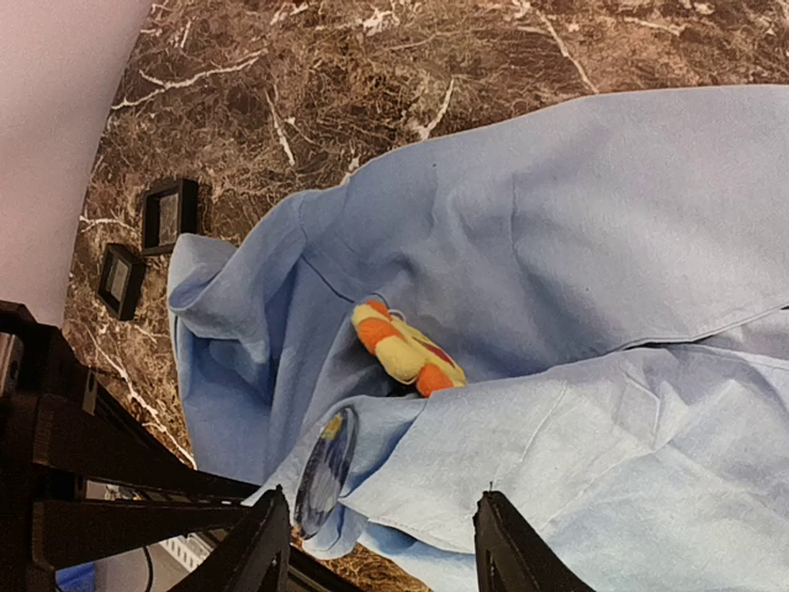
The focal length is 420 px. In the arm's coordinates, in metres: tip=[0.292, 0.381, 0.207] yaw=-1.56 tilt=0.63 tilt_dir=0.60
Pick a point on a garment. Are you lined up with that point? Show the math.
Garment: at (557, 239)
Spot straight below the gripper: (495, 393)
Gap right in the image ≈ 0.043 m
Gap up in the image ≈ 0.096 m
Image right, in the arm's axes = (cos(yaw), sin(yaw)) = (cos(-1.56), sin(-1.56)) = (0.011, -1.000)
Image up, in the arm's axes = (-sin(yaw), cos(yaw)) = (1.000, 0.011)
Move = gap right * image right + gap up * image up = 0.043 * (0.011, -1.000) + 0.096 * (1.000, 0.011) = (0.096, -0.042) m
New position = tip + move = (0.292, 0.381) + (0.096, -0.042) = (0.388, 0.339) m
Length of the move = sqrt(0.096^2 + (-0.042)^2) = 0.105 m
Lined up (within 0.02 m)? 0.105 >= 0.02, so no
